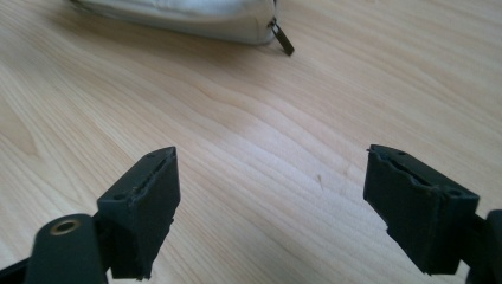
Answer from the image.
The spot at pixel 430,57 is zero centimetres above the tabletop.
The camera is fifteen centimetres above the tabletop.
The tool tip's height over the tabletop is five centimetres.
